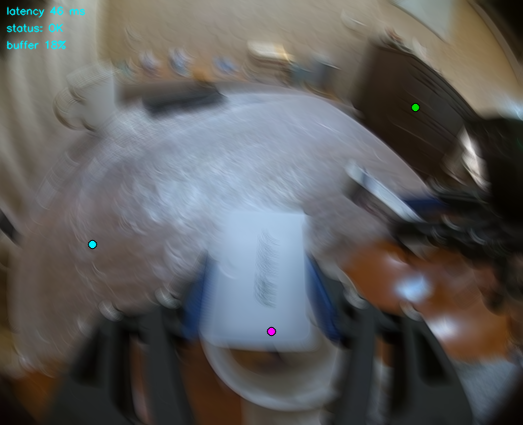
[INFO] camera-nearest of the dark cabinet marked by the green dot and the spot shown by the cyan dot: the spot shown by the cyan dot
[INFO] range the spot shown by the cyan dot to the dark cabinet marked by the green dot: 1342 millimeters
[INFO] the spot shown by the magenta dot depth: 90 millimeters
